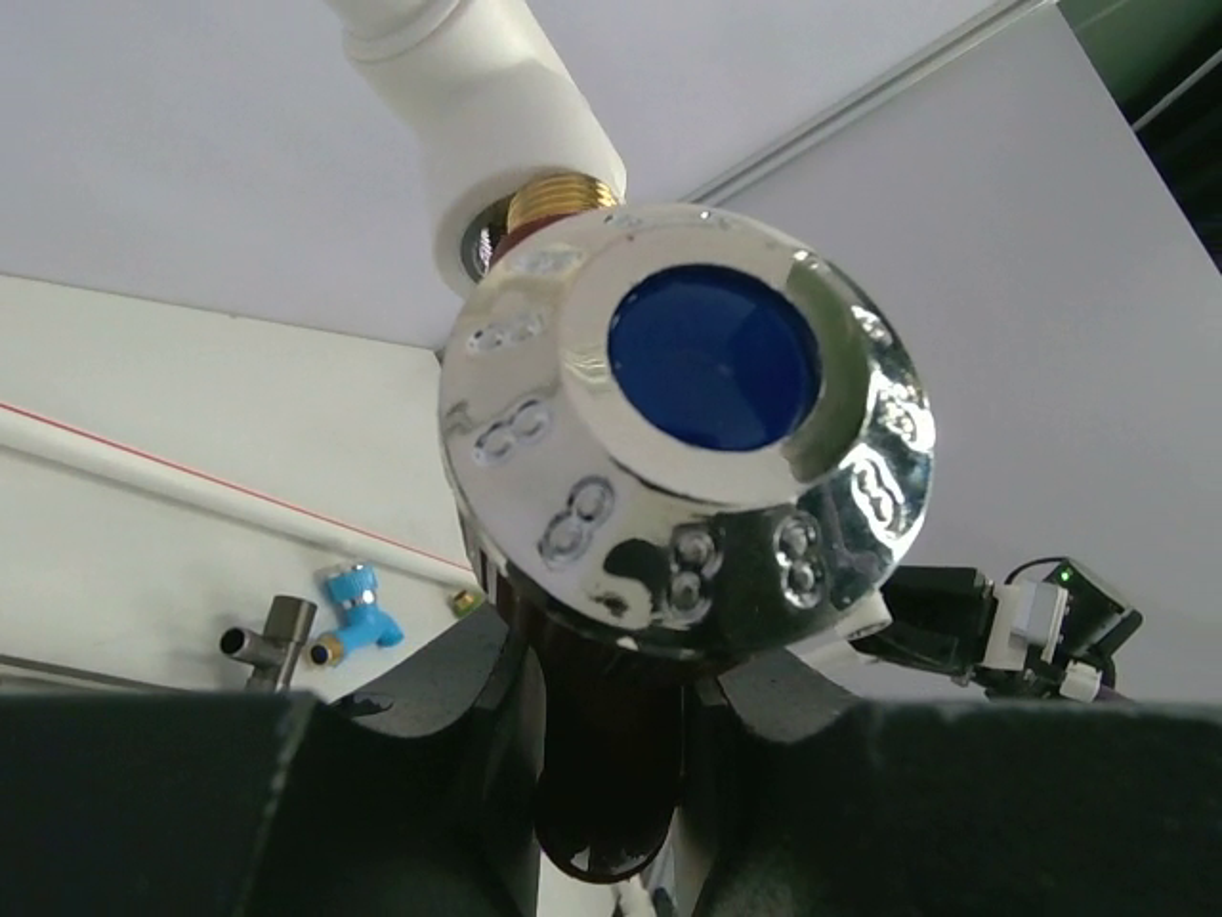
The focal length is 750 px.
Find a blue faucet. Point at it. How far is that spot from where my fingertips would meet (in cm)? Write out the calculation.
Where the fingertips would meet: pixel (608, 556), depth: about 14.9 cm
Blue faucet: pixel (350, 587), depth: about 62.7 cm
Ahead = object depth - fingertip depth = 62.7 - 14.9 = 47.8 cm
Right of the fingertips: about -22.2 cm
Down from the fingertips: about 8.1 cm
Straight-line distance = sqrt(ahead^2 + right^2 + down^2) = sqrt(47.8^2 + (-22.2)^2 + 8.1^2) = 53.3 cm
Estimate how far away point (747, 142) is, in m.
0.919
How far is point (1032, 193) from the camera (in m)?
0.889
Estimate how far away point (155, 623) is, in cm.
47.1
